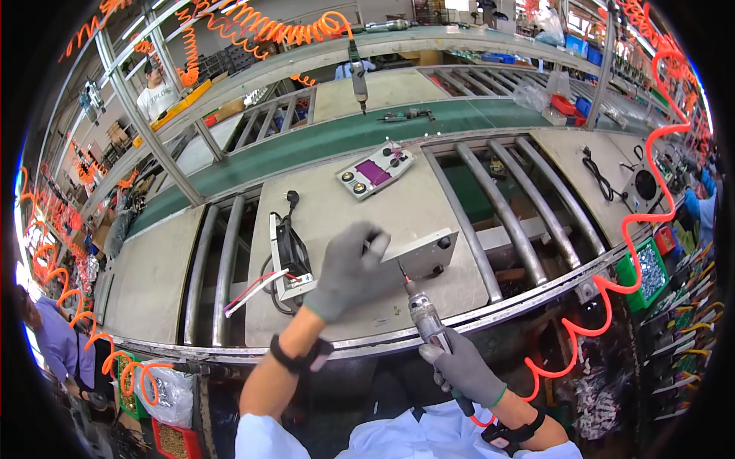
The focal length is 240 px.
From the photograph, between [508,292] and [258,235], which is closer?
[258,235]

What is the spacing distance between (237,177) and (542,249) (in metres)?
1.583

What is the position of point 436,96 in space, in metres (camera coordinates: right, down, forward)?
(0.329, -0.726, 1.057)

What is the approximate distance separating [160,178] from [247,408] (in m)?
1.582

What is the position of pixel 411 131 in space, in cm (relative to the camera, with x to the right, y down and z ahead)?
(14.7, -40.7, 86.1)

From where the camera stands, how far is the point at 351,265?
307mm

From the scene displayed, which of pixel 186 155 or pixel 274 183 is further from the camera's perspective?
pixel 186 155

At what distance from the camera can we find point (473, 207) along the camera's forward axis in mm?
1855

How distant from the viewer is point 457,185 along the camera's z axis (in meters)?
1.809

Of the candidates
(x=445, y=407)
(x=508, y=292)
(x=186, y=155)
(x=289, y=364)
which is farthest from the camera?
(x=186, y=155)

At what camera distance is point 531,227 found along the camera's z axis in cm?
80.8

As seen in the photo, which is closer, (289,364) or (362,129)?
(289,364)

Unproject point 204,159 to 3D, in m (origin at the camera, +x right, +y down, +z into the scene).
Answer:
(-1.045, -0.461, 1.118)

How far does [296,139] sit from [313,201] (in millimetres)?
488

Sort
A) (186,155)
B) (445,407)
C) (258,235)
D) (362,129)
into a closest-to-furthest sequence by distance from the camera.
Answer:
(445,407) → (258,235) → (362,129) → (186,155)

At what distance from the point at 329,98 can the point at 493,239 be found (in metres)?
1.115

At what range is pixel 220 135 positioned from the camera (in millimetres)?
1253

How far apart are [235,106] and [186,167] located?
60.0 centimetres

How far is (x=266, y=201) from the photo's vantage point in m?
0.742

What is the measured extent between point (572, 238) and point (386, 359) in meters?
1.301

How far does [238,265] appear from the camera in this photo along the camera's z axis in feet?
3.445

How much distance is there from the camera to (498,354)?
3.496ft

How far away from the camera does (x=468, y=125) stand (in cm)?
85.6
